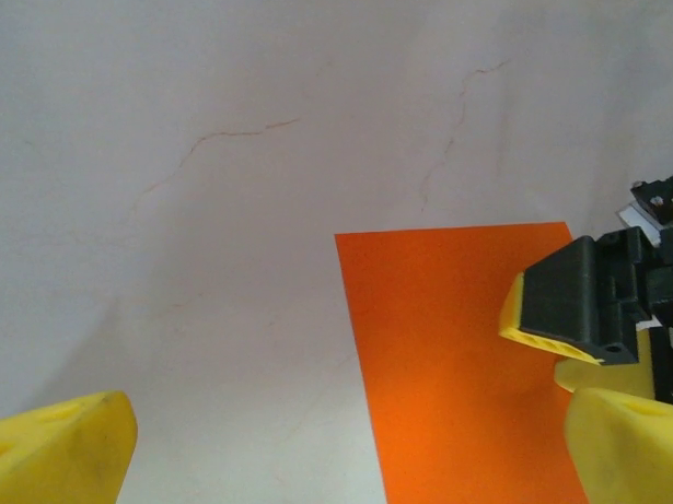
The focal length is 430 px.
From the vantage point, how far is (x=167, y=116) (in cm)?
27.9

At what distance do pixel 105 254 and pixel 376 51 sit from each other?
0.863 feet

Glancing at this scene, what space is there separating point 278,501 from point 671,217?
255mm

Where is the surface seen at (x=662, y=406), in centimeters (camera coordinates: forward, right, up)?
(7.9, 6.1, -2.9)

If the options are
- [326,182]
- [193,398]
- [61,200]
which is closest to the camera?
[193,398]

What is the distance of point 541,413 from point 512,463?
38mm

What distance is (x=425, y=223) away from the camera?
0.303m

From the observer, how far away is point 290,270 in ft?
0.856

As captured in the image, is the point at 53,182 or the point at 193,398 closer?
the point at 193,398

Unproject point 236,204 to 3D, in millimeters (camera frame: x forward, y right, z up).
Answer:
(268, -62, 29)

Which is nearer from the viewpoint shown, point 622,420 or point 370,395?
point 622,420

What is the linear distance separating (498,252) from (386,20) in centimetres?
22.8

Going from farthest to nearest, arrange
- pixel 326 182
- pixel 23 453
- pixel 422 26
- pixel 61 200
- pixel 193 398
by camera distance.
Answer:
1. pixel 422 26
2. pixel 326 182
3. pixel 61 200
4. pixel 193 398
5. pixel 23 453

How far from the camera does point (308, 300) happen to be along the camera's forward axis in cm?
25.7

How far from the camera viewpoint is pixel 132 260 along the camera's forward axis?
23.7 cm

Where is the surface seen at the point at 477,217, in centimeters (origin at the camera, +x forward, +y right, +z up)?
(31.8, 10.5, 2.6)

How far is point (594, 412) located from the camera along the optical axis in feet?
0.272

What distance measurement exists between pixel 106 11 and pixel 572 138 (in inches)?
15.40

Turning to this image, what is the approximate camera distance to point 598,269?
0.203 m

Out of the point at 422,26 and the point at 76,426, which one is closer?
the point at 76,426

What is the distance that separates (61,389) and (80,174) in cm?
12.0

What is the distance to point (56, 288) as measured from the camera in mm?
222

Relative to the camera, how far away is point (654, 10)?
0.531m
